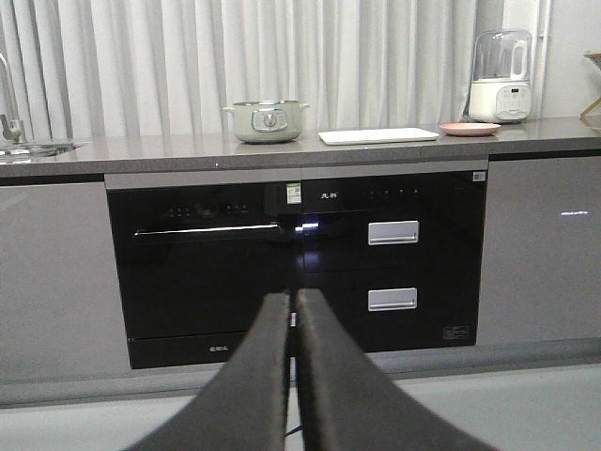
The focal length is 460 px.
By my estimate, the round pink plate near x=469, y=130 is 1.5 m from the camera.
The cream tray near x=379, y=135 sits 1.6 m from the camera.
The range from the camera to the pale green lidded pot near x=267, y=122 is 1.5 m.
The white blender near x=500, y=78 appears at a camera distance of 1.8 m.
The 3D distance between the white blender near x=500, y=78 and the cream tray near x=379, y=135 comes to 0.6 m.
By my estimate, point x=278, y=91 is 2.0 m from the camera.
Looking through the camera, point x=279, y=63 is about 1.9 m away.
The depth at point x=462, y=138 is 1.5 m.
